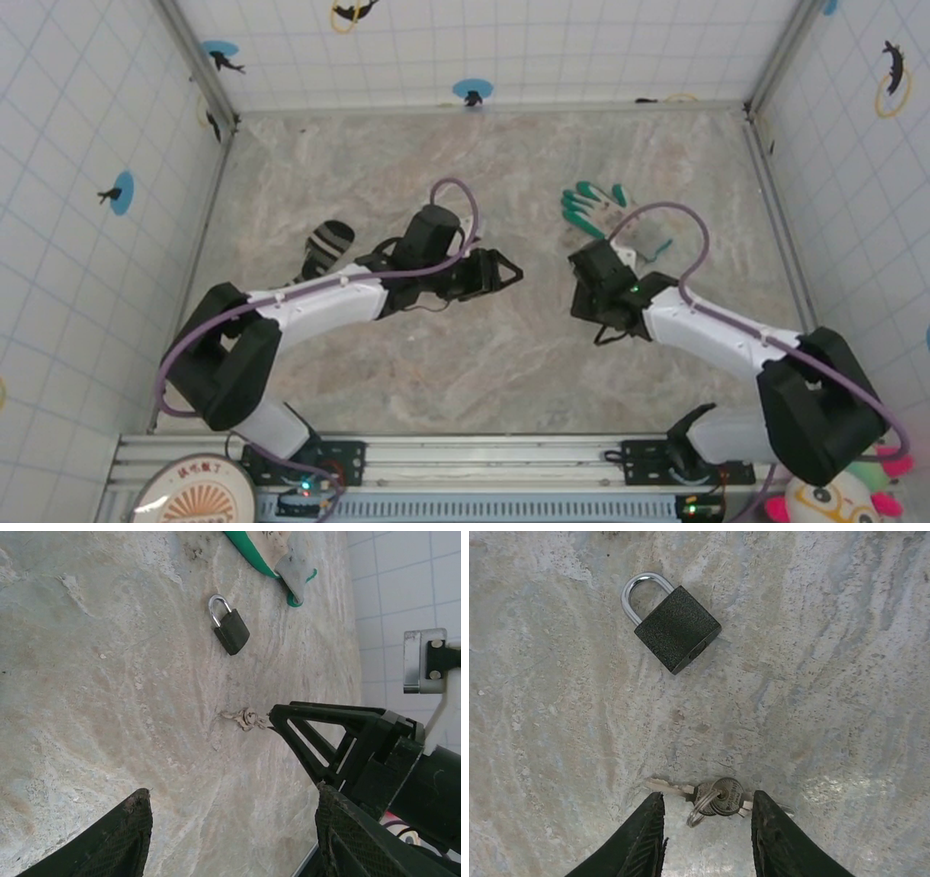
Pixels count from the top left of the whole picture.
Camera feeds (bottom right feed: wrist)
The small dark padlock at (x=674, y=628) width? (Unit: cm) About 3.1 cm.
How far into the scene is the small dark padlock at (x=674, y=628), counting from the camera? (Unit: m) About 0.130 m.
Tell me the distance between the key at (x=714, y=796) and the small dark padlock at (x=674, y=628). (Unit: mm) About 81 mm.
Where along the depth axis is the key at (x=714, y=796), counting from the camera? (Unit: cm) About 13.4 cm.
